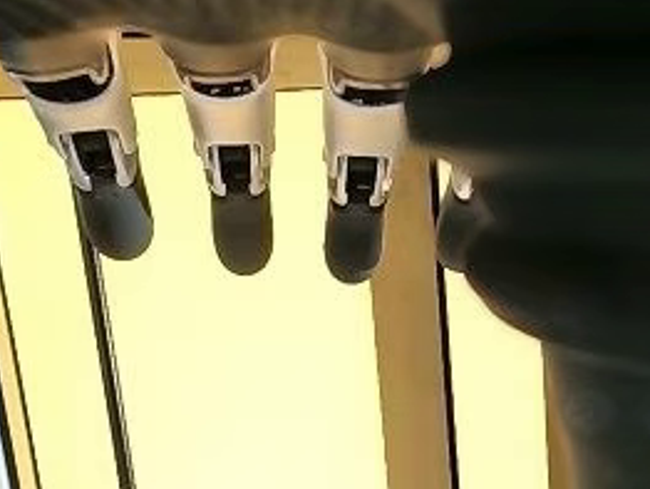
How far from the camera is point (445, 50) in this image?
0.078 metres

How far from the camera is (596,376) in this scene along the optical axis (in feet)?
0.193

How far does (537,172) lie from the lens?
6.1cm

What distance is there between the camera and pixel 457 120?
0.066 m

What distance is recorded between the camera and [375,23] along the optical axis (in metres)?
0.087

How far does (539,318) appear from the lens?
6.3 cm

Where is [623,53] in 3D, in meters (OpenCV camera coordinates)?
(0.020, -0.012, 0.056)

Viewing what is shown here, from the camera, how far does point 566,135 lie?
0.059 metres

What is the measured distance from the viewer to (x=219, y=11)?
0.085 m

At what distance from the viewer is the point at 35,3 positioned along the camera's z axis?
0.279 ft
